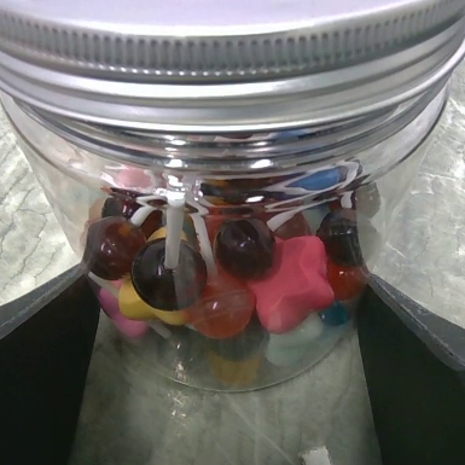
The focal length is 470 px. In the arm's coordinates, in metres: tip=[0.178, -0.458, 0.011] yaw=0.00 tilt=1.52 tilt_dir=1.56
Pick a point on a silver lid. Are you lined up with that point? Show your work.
Silver lid: at (197, 32)
Spot straight below the gripper: (232, 281)
Offset right in the picture ≈ -0.005 m
Offset up in the picture ≈ -0.031 m, ignoring height (the point only appears above the landing spot because of the viewpoint)
Picture right, in the arm's axes = (cos(yaw), sin(yaw)) = (cos(0.00), sin(0.00)) = (1.000, 0.000)
Picture up, in the arm's axes = (-sin(yaw), cos(yaw)) = (0.000, 1.000)
Move = offset right * picture right + offset up * picture up = -0.005 * (1.000, 0.000) + (-0.031) * (0.000, 1.000) = (-0.005, -0.031) m
New position = tip + move = (0.178, -0.458) + (-0.005, -0.031) = (0.173, -0.489) m
Length of the move = sqrt((-0.005)^2 + (-0.031)^2) = 0.031 m
Lined up (within 0.02 m)? 0.031 >= 0.02, so no
